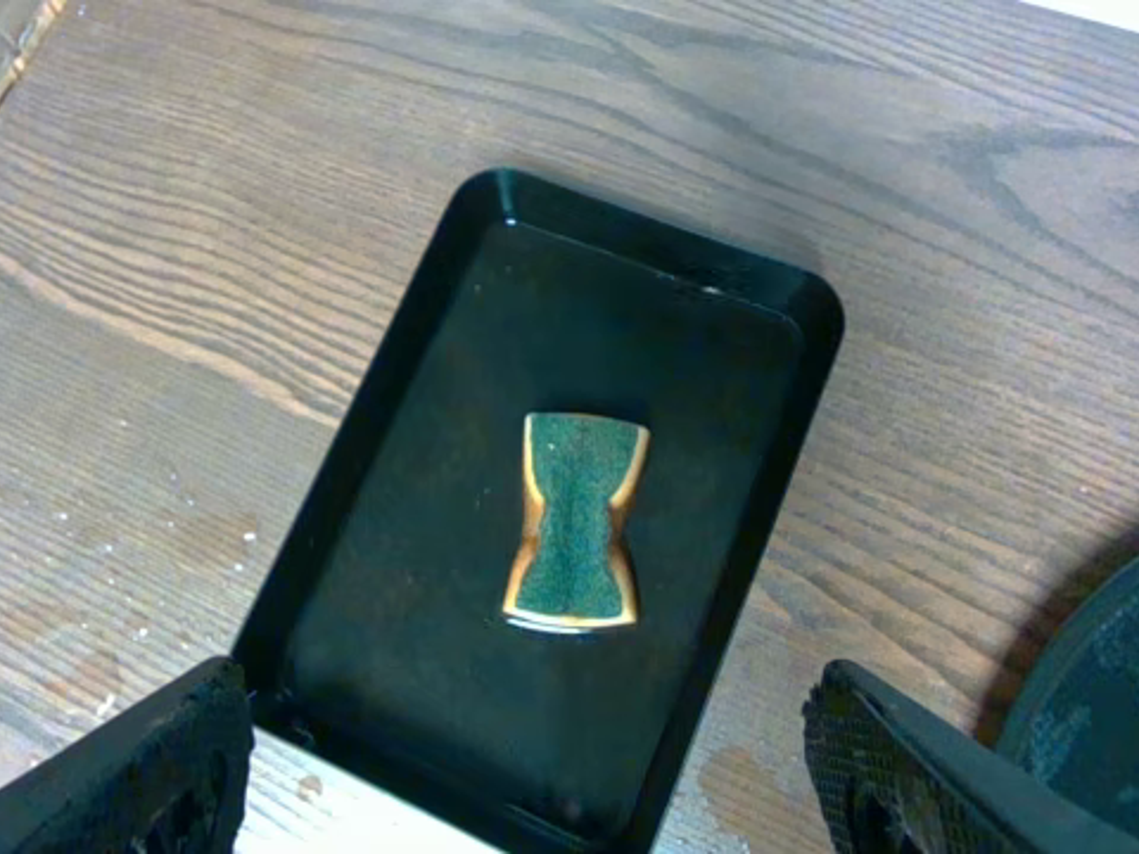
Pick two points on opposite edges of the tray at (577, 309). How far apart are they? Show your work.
Actual size ≈ 28.3 cm
Opposite edges: (420, 806), (643, 216)
Size in pixels = √((643 − 420)² + (806 − 216)²) = 631 px
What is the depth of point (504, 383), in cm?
37.9
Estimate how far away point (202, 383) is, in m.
0.397
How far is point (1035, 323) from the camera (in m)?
0.364
